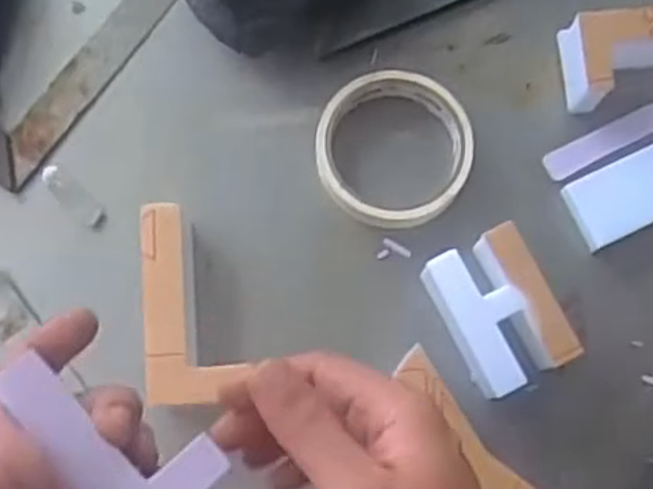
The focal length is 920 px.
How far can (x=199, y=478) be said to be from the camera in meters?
0.350

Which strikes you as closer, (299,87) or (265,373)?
(265,373)

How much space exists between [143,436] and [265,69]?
0.887 feet

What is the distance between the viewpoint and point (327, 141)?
0.540 m

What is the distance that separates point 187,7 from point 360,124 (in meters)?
0.128

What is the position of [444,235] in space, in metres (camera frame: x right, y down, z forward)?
(0.070, -0.005, 0.546)

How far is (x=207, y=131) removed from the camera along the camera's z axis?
563mm

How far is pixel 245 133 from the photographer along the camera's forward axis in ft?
1.846

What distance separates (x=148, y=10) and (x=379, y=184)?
18.1cm

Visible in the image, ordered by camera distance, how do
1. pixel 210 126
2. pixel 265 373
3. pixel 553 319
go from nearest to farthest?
pixel 265 373
pixel 553 319
pixel 210 126

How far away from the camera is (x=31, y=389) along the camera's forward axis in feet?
1.136

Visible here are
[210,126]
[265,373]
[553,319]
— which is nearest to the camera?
[265,373]

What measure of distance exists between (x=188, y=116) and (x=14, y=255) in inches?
5.16

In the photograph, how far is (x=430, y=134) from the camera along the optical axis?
55.7cm

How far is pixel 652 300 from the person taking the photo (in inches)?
21.17

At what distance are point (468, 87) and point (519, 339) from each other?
0.159 metres

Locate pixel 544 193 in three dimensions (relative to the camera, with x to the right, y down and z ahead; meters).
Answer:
(0.132, -0.031, 0.551)

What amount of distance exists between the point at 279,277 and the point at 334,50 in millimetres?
142

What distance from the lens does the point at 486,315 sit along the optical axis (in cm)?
49.2

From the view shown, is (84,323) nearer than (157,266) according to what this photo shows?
Yes

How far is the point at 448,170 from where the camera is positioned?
53.9 centimetres

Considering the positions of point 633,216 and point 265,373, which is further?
point 633,216

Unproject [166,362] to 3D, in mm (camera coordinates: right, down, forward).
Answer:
(-84, 63, 489)
